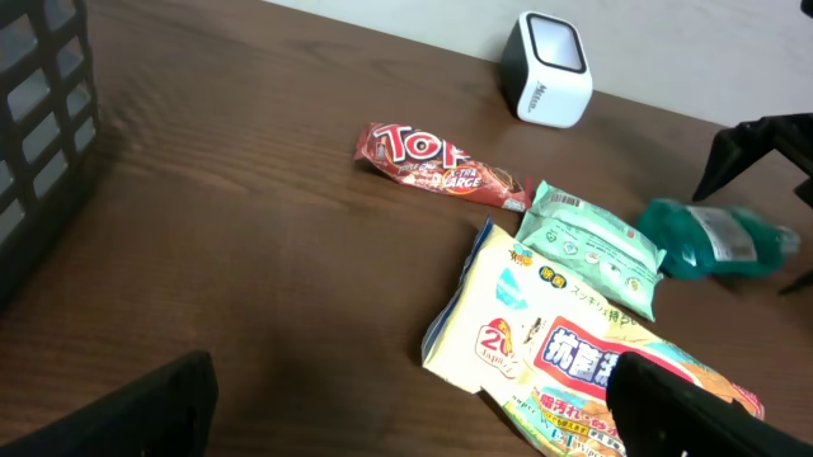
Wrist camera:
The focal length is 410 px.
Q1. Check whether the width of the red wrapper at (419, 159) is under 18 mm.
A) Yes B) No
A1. B

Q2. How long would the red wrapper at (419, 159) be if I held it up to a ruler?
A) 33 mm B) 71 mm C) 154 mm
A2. C

